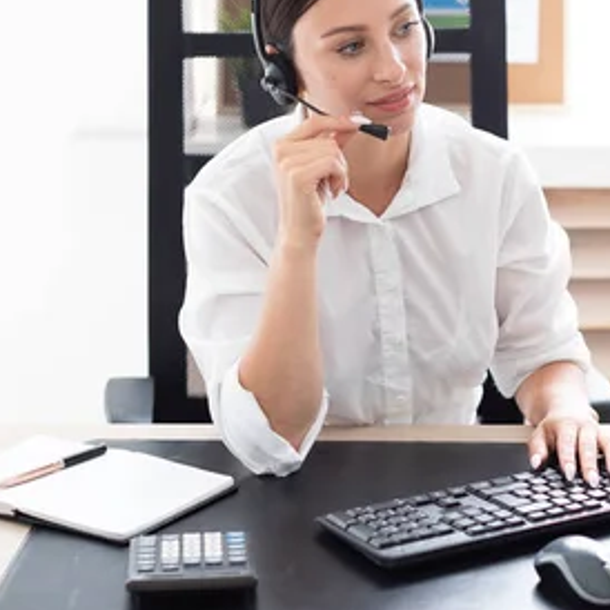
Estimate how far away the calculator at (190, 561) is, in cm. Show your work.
Edge pixels: (127, 563), (251, 559)
Real size ≈ 9.4 cm
Size in pixels = √((251 - 127)² + (563 - 559)²) = 124 px
Focal length ≈ 1680 px
Distance from the camera = focal length · real size / size in pixels = 1680 · 9.4 / 124 = 127.4 cm
